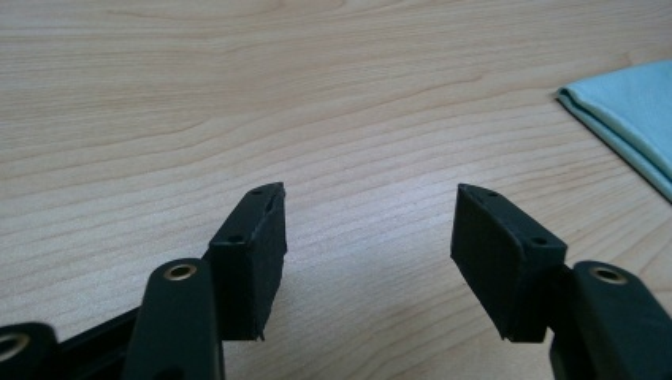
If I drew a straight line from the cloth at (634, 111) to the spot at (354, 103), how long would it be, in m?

0.162 m

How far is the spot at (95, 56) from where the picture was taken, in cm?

16.5 cm

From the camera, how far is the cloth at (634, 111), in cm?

19.4 cm

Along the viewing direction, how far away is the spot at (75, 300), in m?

0.103 m

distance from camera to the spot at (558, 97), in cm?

20.1 cm

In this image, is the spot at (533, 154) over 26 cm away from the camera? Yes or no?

no

